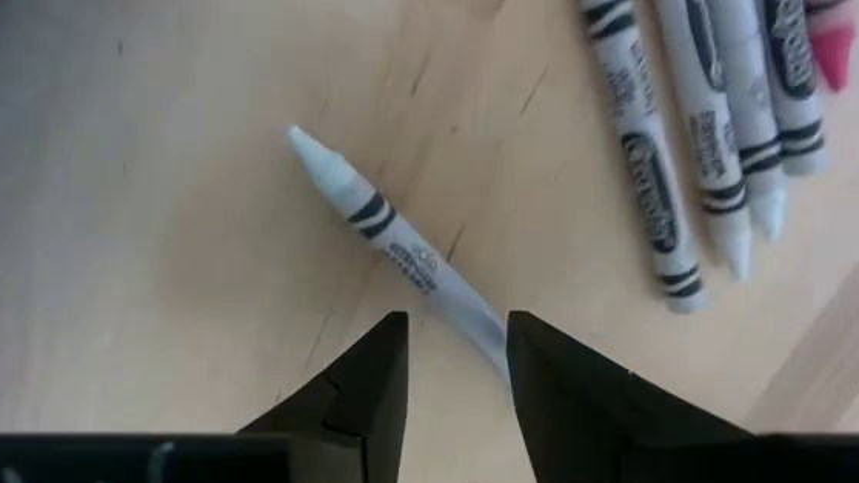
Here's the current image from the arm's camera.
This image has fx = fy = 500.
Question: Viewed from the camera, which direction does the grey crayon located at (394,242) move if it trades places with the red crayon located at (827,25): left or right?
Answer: Right

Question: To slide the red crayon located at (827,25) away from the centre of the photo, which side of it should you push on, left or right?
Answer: Left

